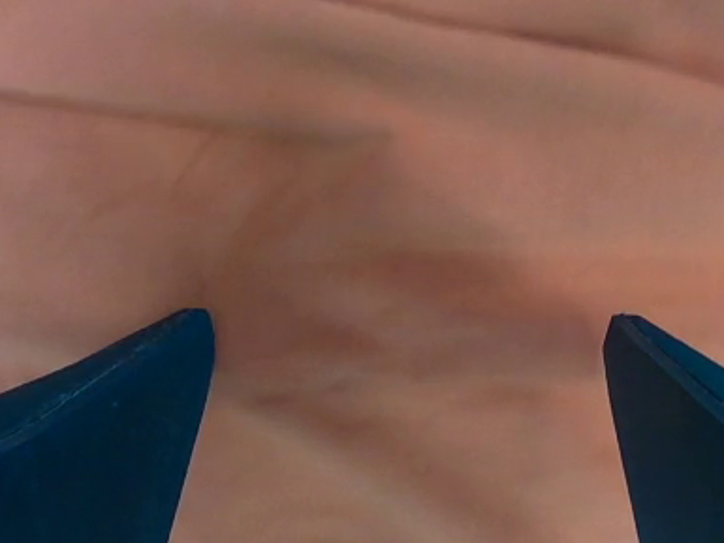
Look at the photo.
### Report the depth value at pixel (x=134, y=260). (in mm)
It's 161 mm away.

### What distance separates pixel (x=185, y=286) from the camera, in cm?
16.3 cm, roughly.

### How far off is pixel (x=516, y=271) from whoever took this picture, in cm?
Pixel (x=516, y=271) sits about 17.4 cm away.

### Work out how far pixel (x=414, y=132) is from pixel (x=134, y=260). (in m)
Straight line: 0.066 m.

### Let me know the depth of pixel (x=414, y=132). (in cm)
Roughly 16.0 cm.

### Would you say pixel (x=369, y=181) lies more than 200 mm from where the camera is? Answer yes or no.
no

